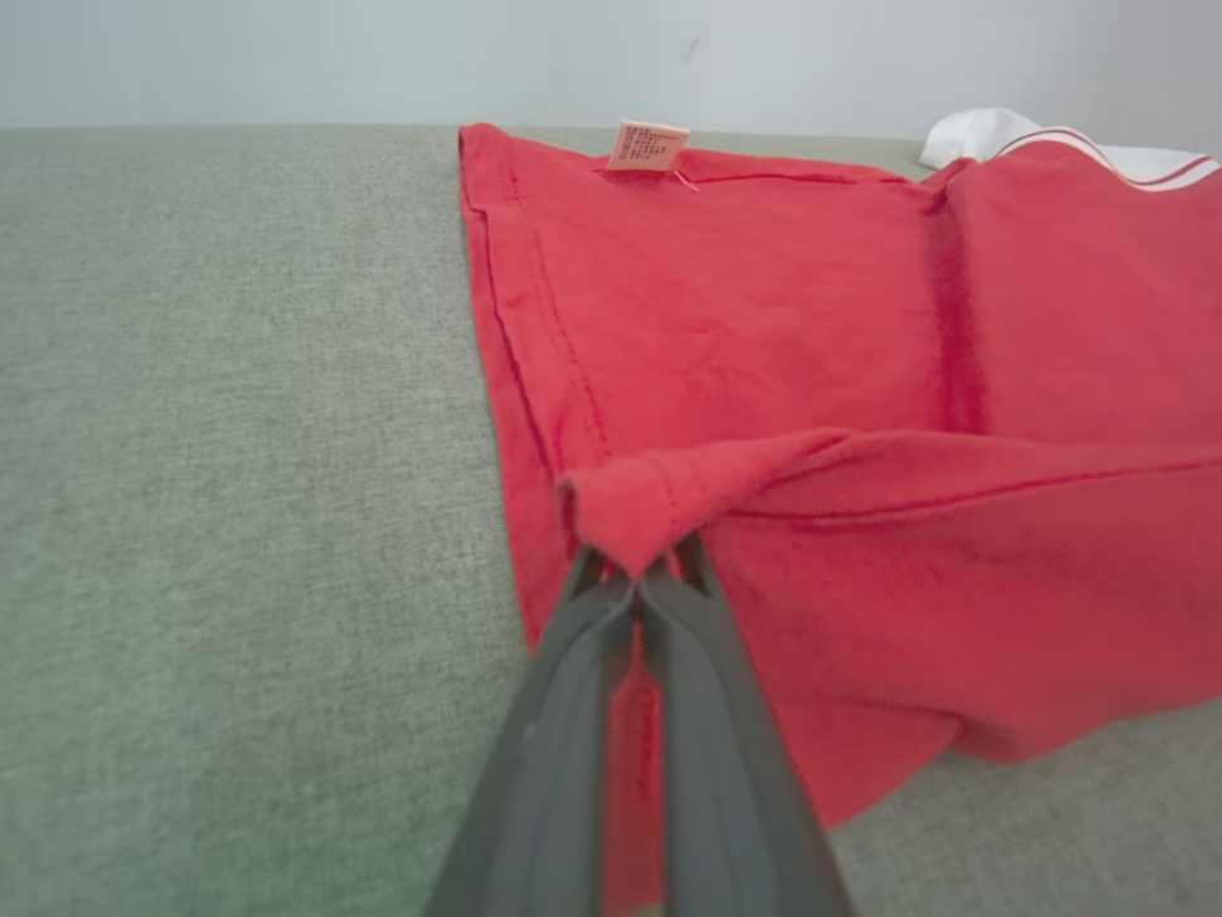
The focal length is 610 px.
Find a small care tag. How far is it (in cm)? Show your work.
Position in the image: (648, 143)
Endpoints: (613, 145), (679, 155)
Span in the image = sqrt((679 - 613)^2 + (155 - 145)^2) = 67 px
Actual span: about 2.8 cm
Depth = focal length * actual span / span in the image = 610 * 2.8 / 67 = 25.5 cm
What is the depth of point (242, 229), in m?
0.191
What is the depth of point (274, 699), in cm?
11.0
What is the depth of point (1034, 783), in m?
0.129
